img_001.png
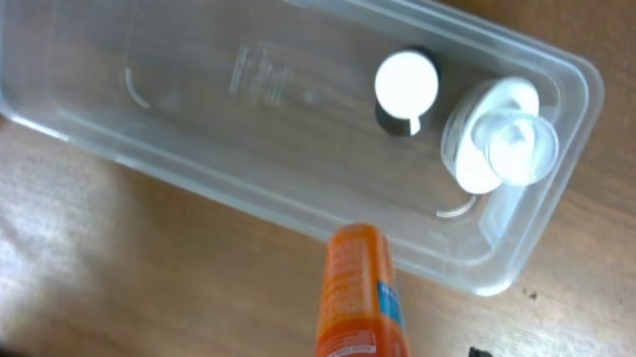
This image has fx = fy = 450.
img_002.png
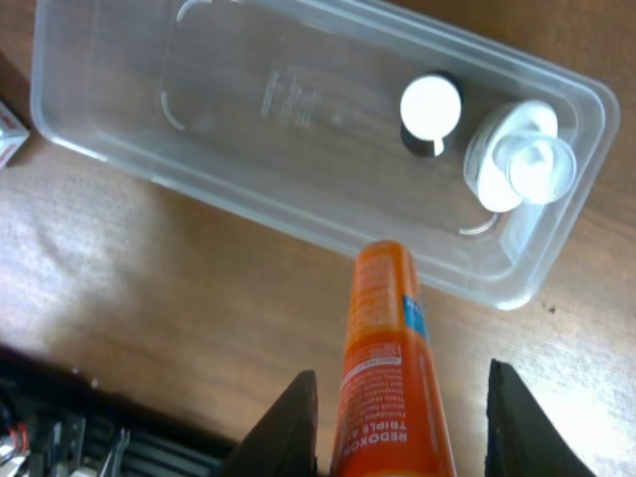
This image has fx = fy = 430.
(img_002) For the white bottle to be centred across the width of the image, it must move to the left.
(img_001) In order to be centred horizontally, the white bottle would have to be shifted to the left.
